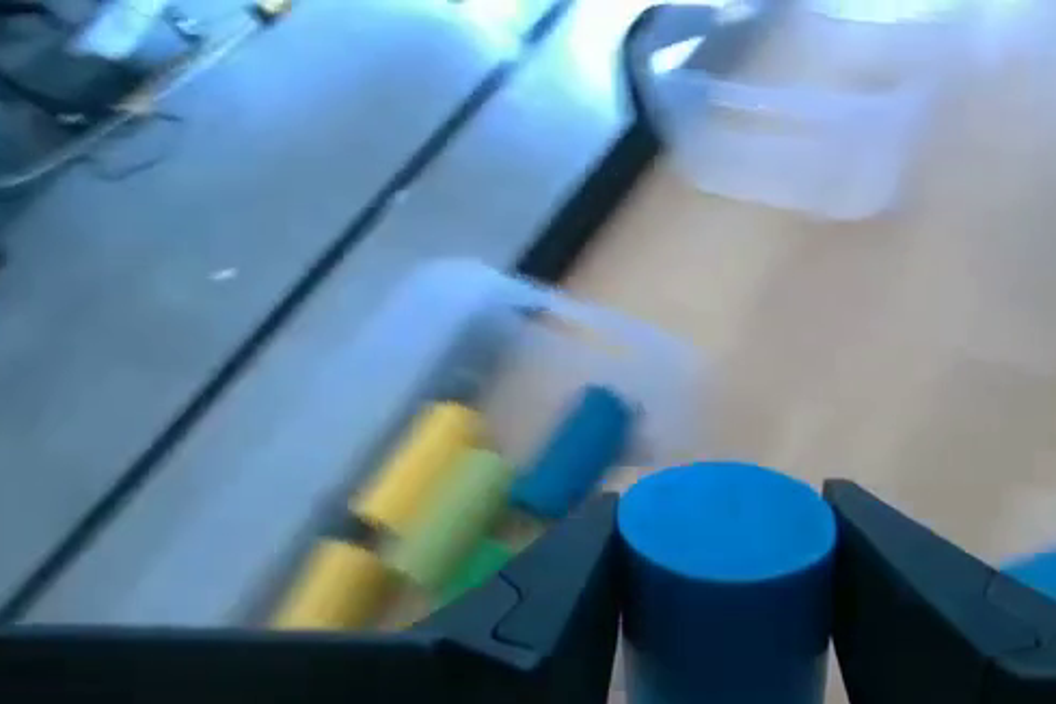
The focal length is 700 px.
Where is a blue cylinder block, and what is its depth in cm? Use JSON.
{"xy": [726, 588], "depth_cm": 8.1}
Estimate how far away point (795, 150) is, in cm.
39.6
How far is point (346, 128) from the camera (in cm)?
204.1
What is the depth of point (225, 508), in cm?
27.6
